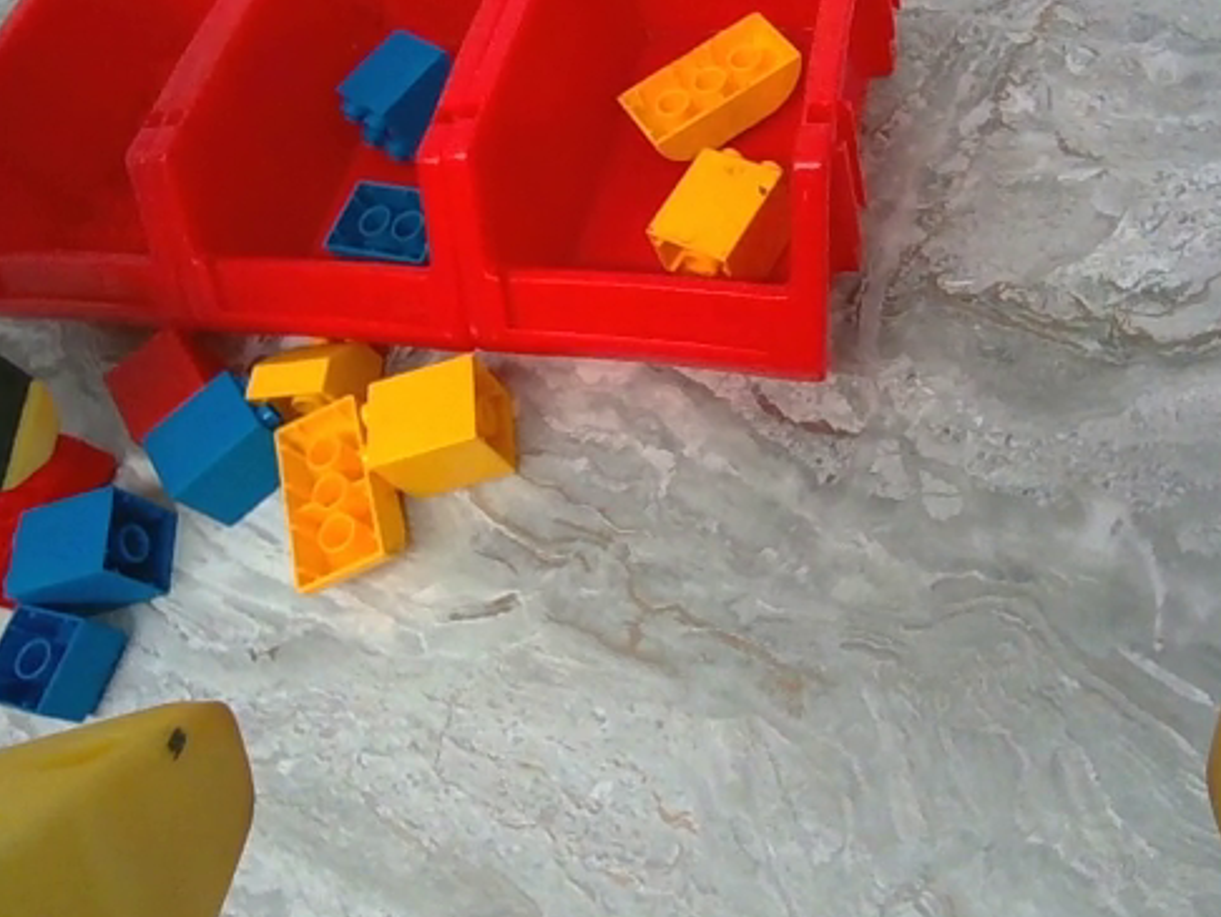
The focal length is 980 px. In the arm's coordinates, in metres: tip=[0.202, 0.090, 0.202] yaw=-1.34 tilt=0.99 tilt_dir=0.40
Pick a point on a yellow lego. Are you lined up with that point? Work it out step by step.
Yellow lego: pixel (734, 81)
Going straight down, the gripper lands at: (913, 862)
Offset right in the picture ≈ -0.034 m
Offset up in the picture ≈ 0.260 m
Picture right, in the arm's axes = (cos(yaw), sin(yaw)) = (cos(-1.34), sin(-1.34)) = (0.229, -0.973)
Picture up, in the arm's axes = (-sin(yaw), cos(yaw)) = (0.973, 0.229)
Move = offset right × picture right + offset up × picture up = -0.034 × (0.229, -0.973) + 0.260 × (0.973, 0.229) = (0.245, 0.093) m
New position = tip + move = (0.202, 0.090) + (0.245, 0.093) = (0.447, 0.183) m
Distance to move = √(0.245² + 0.093²) = 0.262 m
Lined up (within 0.02 m)? 0.262 ≥ 0.02, so no
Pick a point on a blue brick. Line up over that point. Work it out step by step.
Blue brick: pixel (54, 661)
Going straight down, the gripper lands at: (913, 862)
Offset right in the picture ≈ -0.274 m
Offset up in the picture ≈ 0.066 m
Picture right, in the arm's axes = (cos(yaw), sin(yaw)) = (cos(-1.34), sin(-1.34)) = (0.229, -0.973)
Picture up, in the arm's axes = (-sin(yaw), cos(yaw)) = (0.973, 0.229)
Move = offset right × picture right + offset up × picture up = -0.274 × (0.229, -0.973) + 0.066 × (0.973, 0.229) = (0.001, 0.282) m
New position = tip + move = (0.202, 0.090) + (0.001, 0.282) = (0.203, 0.372) m
Distance to move = √(0.001² + 0.282²) = 0.282 m
Already lined up (within 0.02 m)? 0.282 ≥ 0.02, so no
